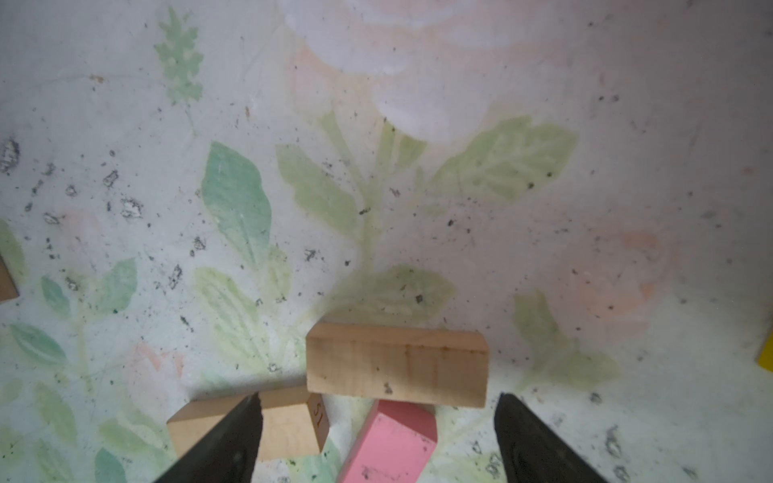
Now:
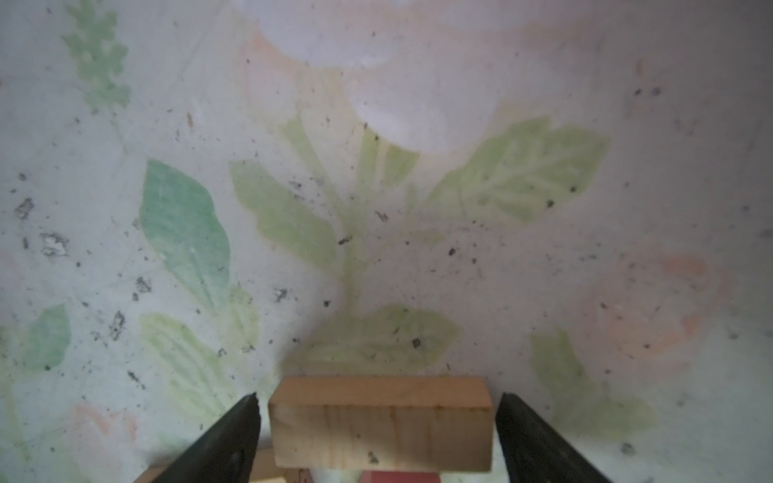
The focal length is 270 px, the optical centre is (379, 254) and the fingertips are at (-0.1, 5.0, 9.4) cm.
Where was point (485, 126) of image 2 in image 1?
[479, 122]
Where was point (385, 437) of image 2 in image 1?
[399, 371]
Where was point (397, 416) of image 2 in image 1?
[410, 353]
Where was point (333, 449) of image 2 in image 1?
[355, 379]
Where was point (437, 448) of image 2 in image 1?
[441, 383]
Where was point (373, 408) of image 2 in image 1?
[391, 345]
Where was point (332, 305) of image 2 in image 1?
[351, 265]
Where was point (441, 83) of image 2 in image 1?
[445, 87]
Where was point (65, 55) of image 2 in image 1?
[155, 59]
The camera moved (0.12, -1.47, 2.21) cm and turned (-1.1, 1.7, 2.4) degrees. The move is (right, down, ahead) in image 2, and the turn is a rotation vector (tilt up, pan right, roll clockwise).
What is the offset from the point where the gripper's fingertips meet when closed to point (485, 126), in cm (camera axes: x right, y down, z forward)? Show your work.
Match in image 1: (479, 122)
Lens distortion: small
Corrected for the turn = (479, 122) rotated by (1.1, -1.7, -2.4) degrees = (465, 113)
Disparity in x = 465 − 485 = -20 px
Pixels from centre = 465 − 379 = 86 px
Depth = (focal length × move right − pixels from centre × move ahead) / disparity = (270 × 0.12 − 86 × 2.21) / (-20) = (32.4 − 190.06) / (-20) = -157.66 / (-20) = 7.9 cm
Right of the camera ≈ 3.1 cm
Down from the camera ≈ -3.5 cm
From the fingertips = (right, down, depth) − fingertips = (3.1, -3.5, 7.9) − (-0.1, 5.0, 9.4) = (3.2, -8.5, -1.5) cm
Between the fingers? no
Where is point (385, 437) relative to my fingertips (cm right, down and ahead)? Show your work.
Match in image 1: (399, 371)
Lens distortion: small
Corrected for the turn = (399, 371) rotated by (1.1, -1.7, -2.4) degrees = (396, 364)
Disparity in y = 364 − 437 = -73 px
Pixels from centre = 364 − 254 = 110 px
Depth = (focal length × move down − pixels from centre × move ahead) / disparity = (270 × (-1.47) − 110 × 2.21) / (-73) = (-396.9 − 243.1) / (-73) = -640 / (-73) = 8.8 cm
Right of the camera ≈ 0.2 cm
Down from the camera ≈ 5.5 cm
From the fingertips = (right, down, depth) − fingertips = (0.2, 5.5, 8.8) − (-0.1, 5.0, 9.4) = (0.3, 0.5, -0.6) cm
Between the fingers? yes
